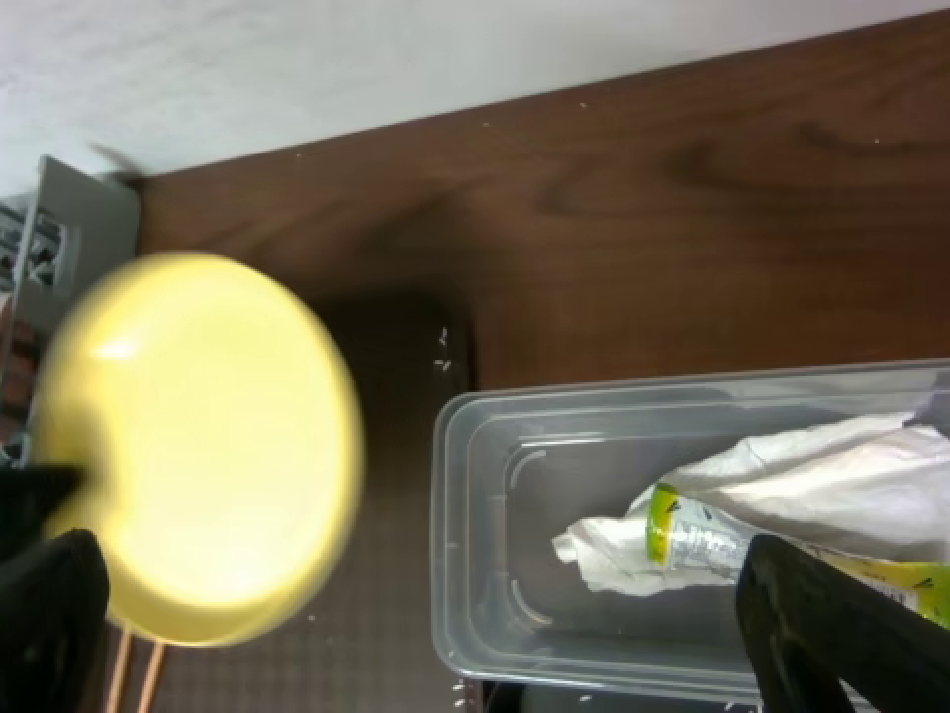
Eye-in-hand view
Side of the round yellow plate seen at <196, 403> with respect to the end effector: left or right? Left
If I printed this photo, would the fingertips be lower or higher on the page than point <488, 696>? Higher
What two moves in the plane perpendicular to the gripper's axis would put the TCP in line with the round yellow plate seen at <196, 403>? Left 10.6 cm, down 7.9 cm
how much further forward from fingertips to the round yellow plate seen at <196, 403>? 20.0 cm
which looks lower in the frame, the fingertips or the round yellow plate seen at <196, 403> The fingertips
